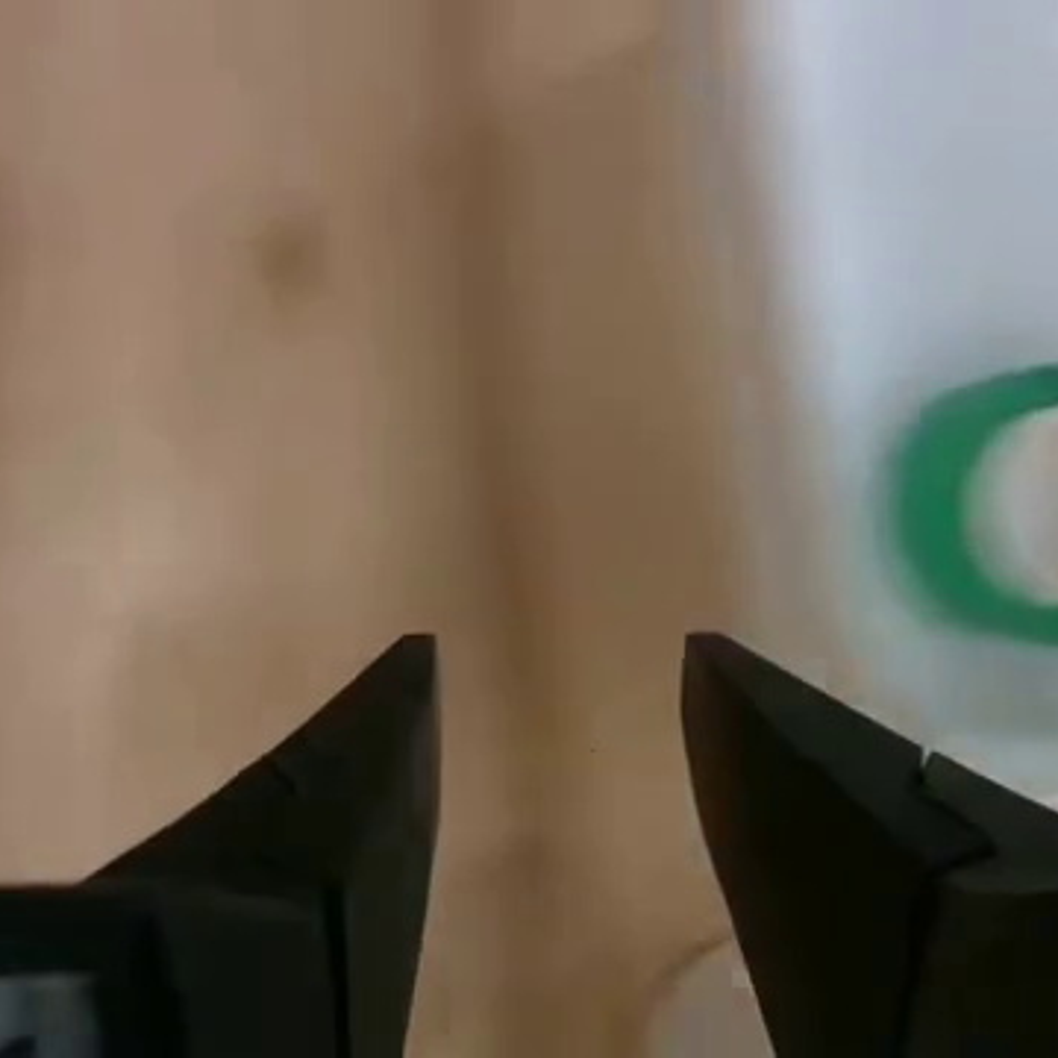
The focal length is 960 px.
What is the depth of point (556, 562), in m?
0.215
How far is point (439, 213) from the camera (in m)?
0.213
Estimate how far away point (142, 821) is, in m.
0.198
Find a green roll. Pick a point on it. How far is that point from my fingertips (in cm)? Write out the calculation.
Where the fingertips would meet: at (589, 695), depth ≈ 10.9 cm
Green roll: at (956, 427), depth ≈ 23.1 cm
Forward = object depth - fingertip depth = 23.1 - 10.9 = 12.2 cm
Right of the fingertips ≈ 10.1 cm
Down from the fingertips ≈ -4.4 cm
Total distance = √(forward² + right² + down²) = √(12.2² + 10.1² + (-4.4)²) = 16.4 cm
